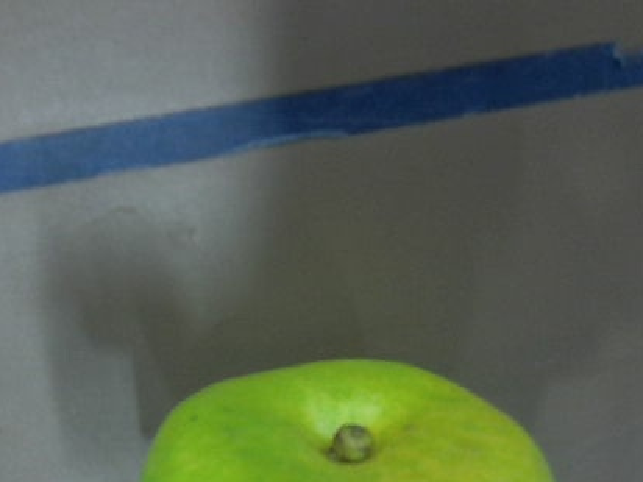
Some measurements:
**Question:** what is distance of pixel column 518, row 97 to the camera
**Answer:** approximately 15.5 centimetres

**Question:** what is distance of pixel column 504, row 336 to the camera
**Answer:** approximately 17.0 centimetres

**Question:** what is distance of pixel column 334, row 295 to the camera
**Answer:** approximately 16.2 centimetres

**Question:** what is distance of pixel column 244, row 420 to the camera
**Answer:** approximately 13.6 centimetres

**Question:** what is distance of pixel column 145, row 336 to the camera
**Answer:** approximately 15.9 centimetres

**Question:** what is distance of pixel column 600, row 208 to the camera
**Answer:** approximately 16.4 centimetres

